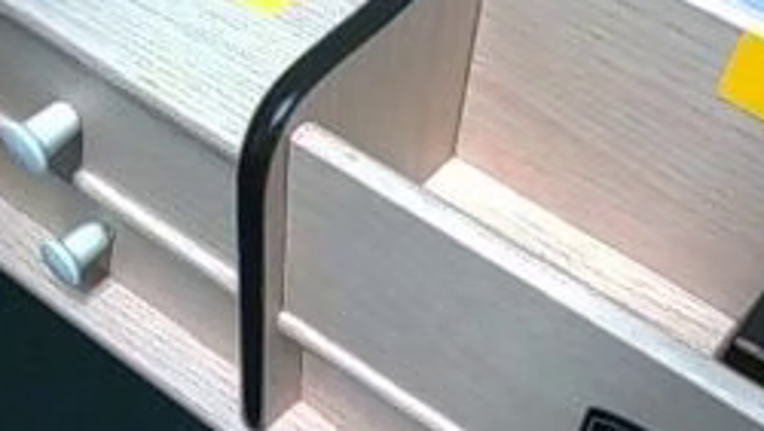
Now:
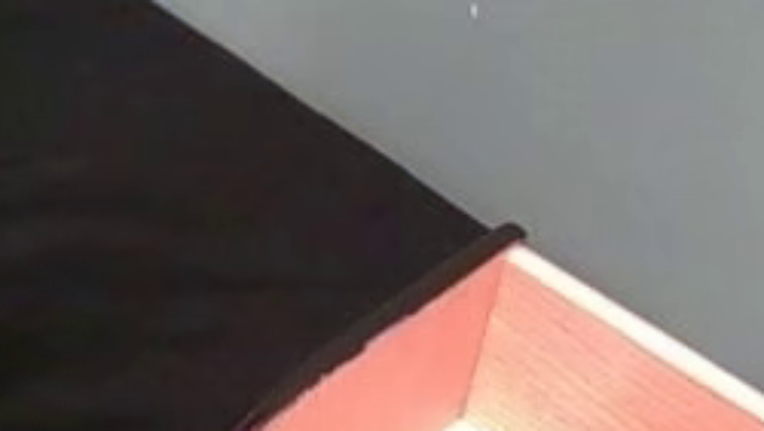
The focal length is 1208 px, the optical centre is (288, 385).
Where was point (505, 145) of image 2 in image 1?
out of view
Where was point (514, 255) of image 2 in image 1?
out of view
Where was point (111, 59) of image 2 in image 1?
out of view
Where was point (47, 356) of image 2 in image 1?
out of view
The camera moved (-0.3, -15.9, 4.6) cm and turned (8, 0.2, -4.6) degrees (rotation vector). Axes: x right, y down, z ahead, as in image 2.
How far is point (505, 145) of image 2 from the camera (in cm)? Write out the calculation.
Match in image 1: out of view, so can't triangulate
Depth ≈ 47.1 cm
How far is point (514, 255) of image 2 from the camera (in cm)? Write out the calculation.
Match in image 1: out of view, so can't triangulate
Depth ≈ 26.1 cm
